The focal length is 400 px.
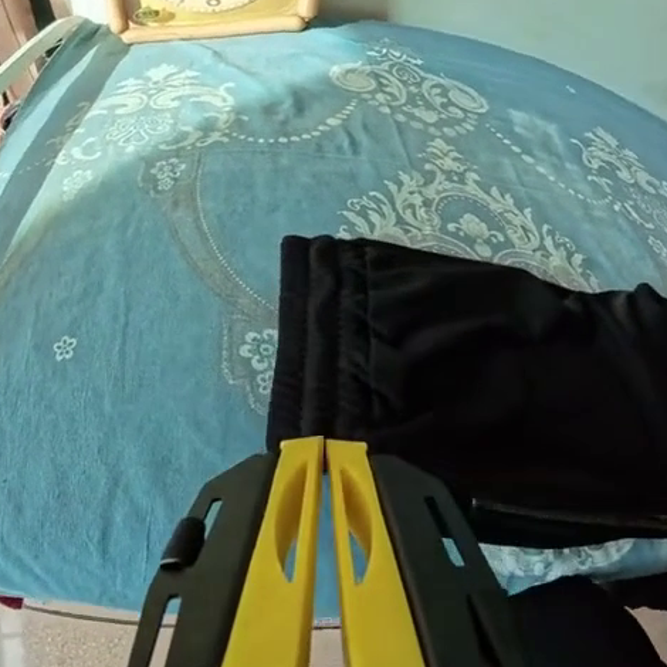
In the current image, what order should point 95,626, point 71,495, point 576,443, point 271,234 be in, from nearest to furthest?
point 71,495, point 576,443, point 271,234, point 95,626

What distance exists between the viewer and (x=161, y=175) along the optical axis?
447mm

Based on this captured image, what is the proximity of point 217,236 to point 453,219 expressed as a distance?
10.10 inches

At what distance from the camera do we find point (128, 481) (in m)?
0.265

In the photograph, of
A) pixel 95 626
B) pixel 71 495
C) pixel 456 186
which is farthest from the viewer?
pixel 95 626

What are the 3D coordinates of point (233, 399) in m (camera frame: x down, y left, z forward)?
(0.050, 0.079, 0.309)

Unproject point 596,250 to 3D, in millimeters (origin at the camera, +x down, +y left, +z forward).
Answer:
(-131, -342, 475)

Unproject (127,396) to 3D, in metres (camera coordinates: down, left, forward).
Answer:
(0.043, 0.169, 0.302)

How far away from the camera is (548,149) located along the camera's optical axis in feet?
1.908

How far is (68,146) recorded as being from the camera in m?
0.480

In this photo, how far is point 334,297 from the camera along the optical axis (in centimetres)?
33.0

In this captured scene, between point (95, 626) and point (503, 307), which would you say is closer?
point (503, 307)

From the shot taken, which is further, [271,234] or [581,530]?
[271,234]

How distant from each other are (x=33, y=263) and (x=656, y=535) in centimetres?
68.8

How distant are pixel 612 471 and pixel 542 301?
170 millimetres

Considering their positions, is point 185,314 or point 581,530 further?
point 185,314

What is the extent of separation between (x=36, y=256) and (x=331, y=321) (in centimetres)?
33.8

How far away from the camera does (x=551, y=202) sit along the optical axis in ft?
1.666

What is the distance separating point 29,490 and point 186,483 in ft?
0.466

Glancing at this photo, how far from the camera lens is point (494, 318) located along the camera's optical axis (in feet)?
1.106

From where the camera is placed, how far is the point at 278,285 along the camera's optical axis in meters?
0.372

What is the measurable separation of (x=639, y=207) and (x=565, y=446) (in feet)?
1.701

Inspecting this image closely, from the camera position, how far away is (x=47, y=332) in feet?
1.073
